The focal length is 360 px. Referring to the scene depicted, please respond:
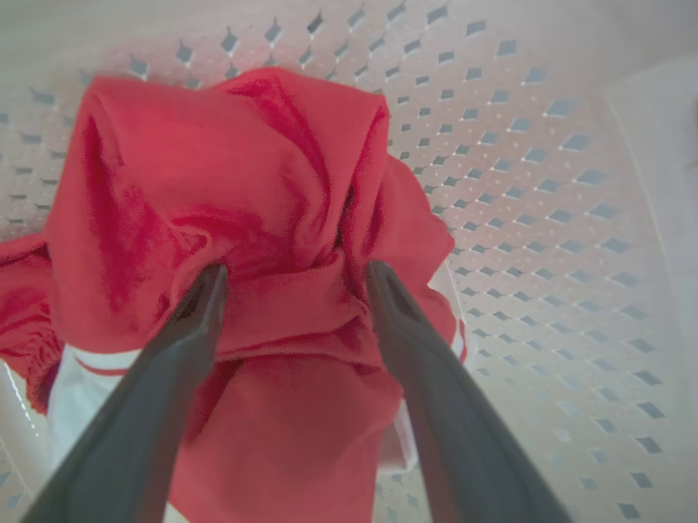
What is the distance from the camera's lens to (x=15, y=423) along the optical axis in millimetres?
160

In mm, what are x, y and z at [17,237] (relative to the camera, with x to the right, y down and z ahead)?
(-143, -10, 135)

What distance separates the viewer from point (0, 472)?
0.15m

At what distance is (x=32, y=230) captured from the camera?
13.6 cm

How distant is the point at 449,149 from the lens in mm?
165

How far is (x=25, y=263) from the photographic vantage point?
0.437 ft

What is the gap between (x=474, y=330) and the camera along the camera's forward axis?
218 mm

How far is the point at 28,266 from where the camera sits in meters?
0.13

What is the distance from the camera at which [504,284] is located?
19.1cm

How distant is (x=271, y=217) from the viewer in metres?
0.11
